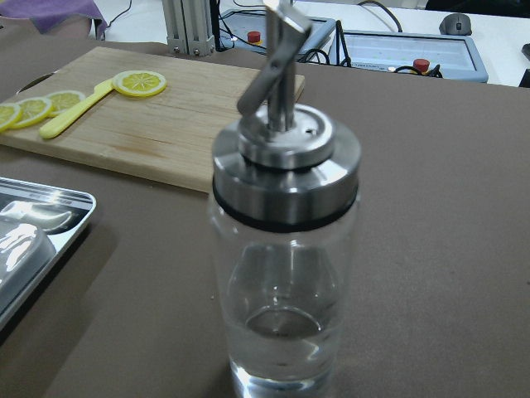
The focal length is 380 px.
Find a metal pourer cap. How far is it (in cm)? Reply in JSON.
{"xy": [286, 161], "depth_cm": 11.5}
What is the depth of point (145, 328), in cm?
25.8
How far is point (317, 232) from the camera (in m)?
0.125
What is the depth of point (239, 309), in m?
0.155
